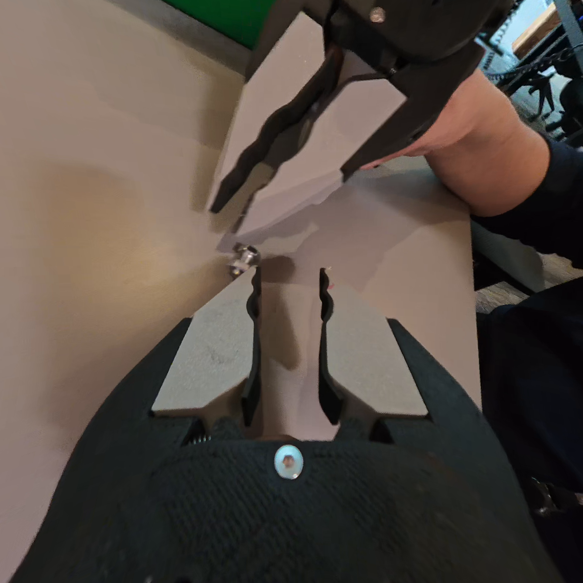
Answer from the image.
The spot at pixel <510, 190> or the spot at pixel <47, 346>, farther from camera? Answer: spot at pixel <510, 190>
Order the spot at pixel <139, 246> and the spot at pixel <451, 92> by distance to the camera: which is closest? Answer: spot at pixel <451, 92>
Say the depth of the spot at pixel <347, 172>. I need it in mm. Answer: 116
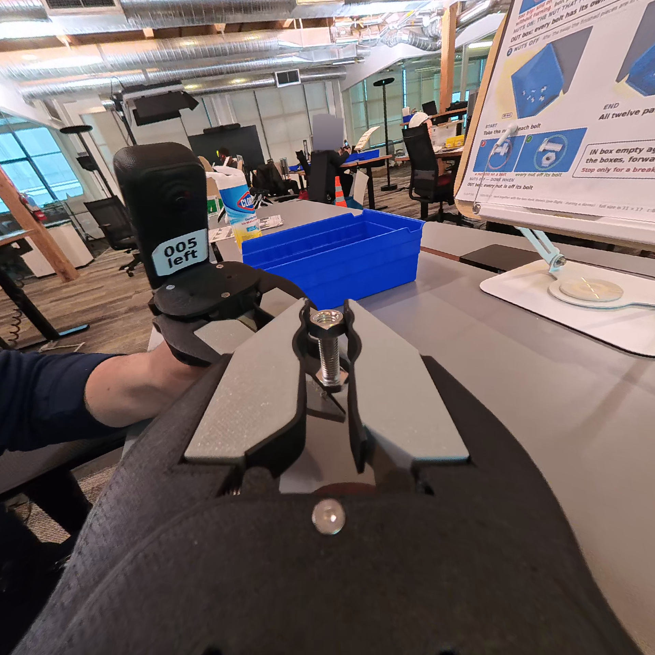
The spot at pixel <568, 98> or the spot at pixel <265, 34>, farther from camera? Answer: spot at pixel <265, 34>
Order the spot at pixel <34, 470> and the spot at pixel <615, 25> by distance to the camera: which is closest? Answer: spot at pixel <615, 25>
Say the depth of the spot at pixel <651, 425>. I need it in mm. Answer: 216
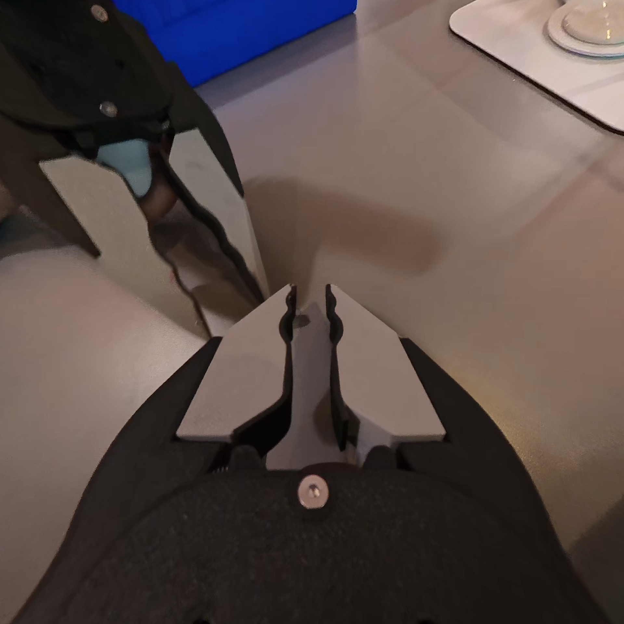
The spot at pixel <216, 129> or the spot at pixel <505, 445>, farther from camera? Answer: spot at pixel <216, 129>
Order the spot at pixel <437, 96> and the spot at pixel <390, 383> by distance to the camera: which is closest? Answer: spot at pixel <390, 383>
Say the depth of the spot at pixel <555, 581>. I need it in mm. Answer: 43
